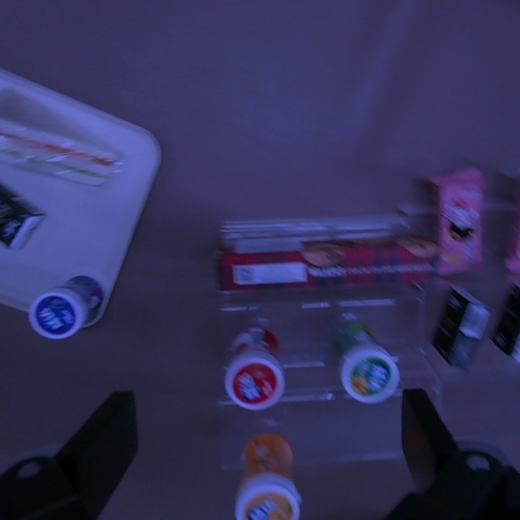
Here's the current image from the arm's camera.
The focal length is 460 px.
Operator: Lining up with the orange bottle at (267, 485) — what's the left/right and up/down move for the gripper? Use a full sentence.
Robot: You point straight at the orange bottle at (267, 485) after moving 0.021 m to the left and 0.188 m down.
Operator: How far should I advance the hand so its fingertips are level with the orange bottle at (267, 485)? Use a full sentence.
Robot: The fingertips would come level with the orange bottle at (267, 485) after a forward move of 0.211 m.
